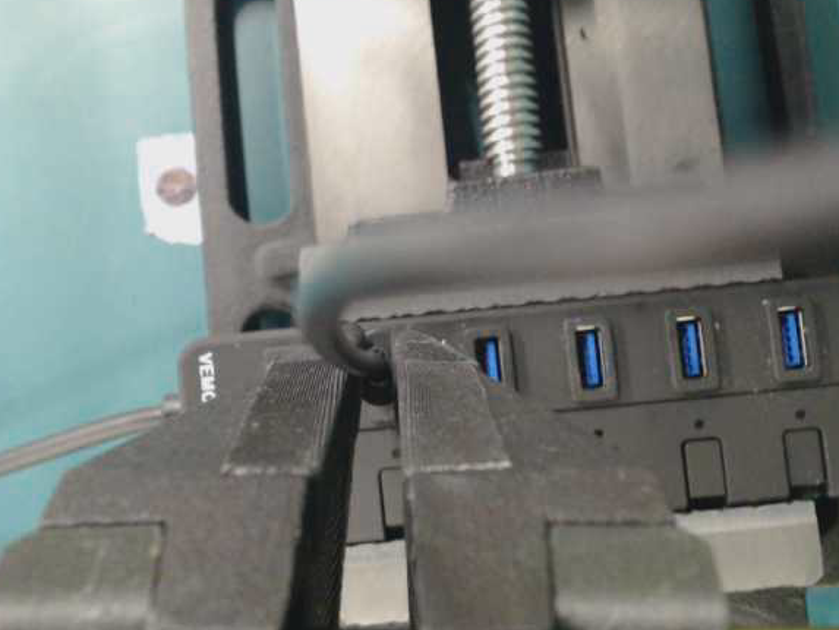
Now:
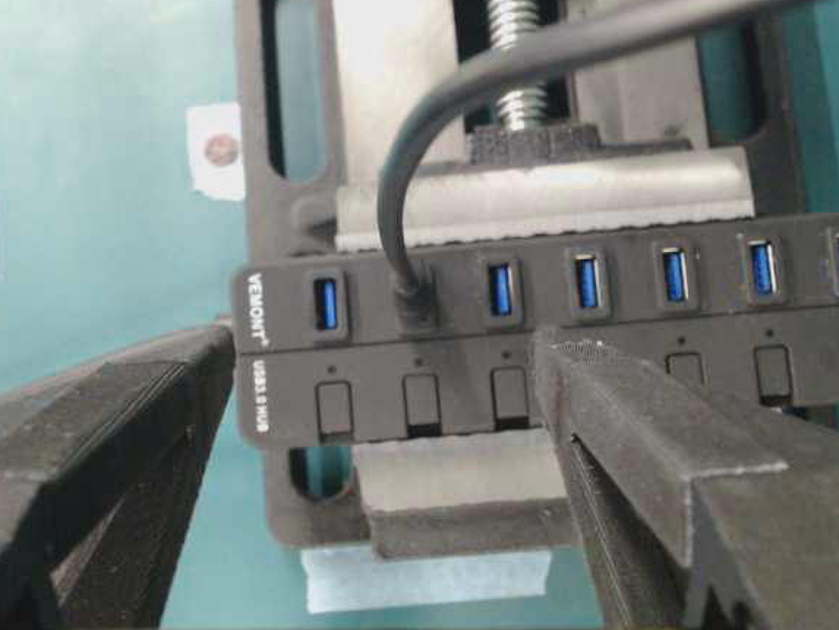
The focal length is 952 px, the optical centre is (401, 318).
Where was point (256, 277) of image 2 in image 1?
[208, 357]
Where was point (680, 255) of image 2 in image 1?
[696, 324]
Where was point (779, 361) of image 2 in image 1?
[812, 446]
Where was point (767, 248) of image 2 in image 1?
[798, 315]
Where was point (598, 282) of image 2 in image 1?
[602, 356]
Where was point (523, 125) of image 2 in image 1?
[514, 170]
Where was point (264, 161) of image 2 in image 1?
[222, 203]
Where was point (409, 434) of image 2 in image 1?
[386, 536]
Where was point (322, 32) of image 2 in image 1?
[286, 54]
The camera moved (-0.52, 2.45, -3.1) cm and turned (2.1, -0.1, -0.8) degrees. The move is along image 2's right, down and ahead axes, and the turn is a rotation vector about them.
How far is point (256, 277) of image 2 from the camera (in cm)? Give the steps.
Same point in image 1: (208, 357)
Lens distortion: small
Without the rotation = (208, 357) rotated by (-2.1, 0.1, 0.8) degrees = (209, 389)
Disparity in y = 389 − 277 = 112 px
Pixels from centre = 389 − 318 = 71 px
Depth = (focal length × move down − pixels from centre × move ahead) ÷ disparity = (952 × 2.45 − 71 × (-3.1)) ÷ 112 = (2332.4 − (-220.1)) ÷ 112 = 2552.5 ÷ 112 = 22.8 cm
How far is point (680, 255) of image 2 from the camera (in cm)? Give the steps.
Same point in image 1: (696, 324)
Lens distortion: small
Without the rotation = (696, 324) rotated by (-2.1, 0.1, 0.8) degrees = (698, 363)
Disparity in y = 363 − 255 = 108 px
Pixels from centre = 363 − 318 = 45 px
Depth = (focal length × move down − pixels from centre × move ahead) ÷ disparity = (952 × 2.45 − 45 × (-3.1)) ÷ 108 = (2332.4 − (-139.5)) ÷ 108 = 2471.9 ÷ 108 = 22.9 cm
